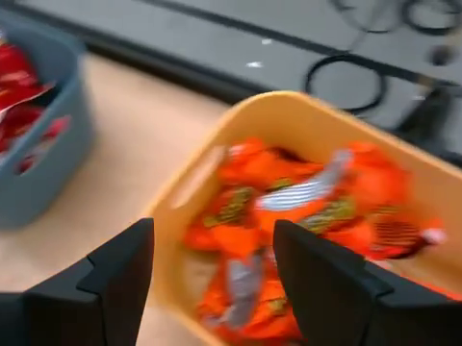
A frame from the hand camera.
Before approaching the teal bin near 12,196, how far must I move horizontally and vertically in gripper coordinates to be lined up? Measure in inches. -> 4.8 in to the left; 1.0 in down
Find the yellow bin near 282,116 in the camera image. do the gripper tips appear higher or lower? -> Lower
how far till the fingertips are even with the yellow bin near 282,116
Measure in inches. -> About 3.9 in
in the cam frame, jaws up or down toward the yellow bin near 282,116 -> Up
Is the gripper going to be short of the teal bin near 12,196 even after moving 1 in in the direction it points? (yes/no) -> Yes
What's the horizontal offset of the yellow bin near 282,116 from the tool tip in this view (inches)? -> 1.9 in to the right
